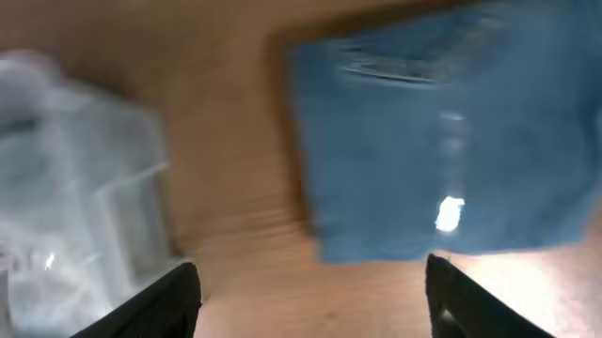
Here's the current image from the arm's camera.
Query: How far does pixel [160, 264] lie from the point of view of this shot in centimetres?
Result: Approximately 32.2 cm
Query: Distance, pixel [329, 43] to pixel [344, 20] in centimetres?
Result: Approximately 3.3 cm
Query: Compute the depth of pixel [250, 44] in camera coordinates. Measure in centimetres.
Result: Approximately 30.8 cm
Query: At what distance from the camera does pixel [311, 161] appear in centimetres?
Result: Approximately 30.7 cm
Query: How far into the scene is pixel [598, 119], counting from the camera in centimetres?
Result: Approximately 26.3 cm
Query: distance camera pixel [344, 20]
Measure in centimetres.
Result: Approximately 29.2 cm
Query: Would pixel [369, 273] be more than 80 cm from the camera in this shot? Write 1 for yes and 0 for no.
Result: 0
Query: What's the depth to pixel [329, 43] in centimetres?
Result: Approximately 28.1 cm
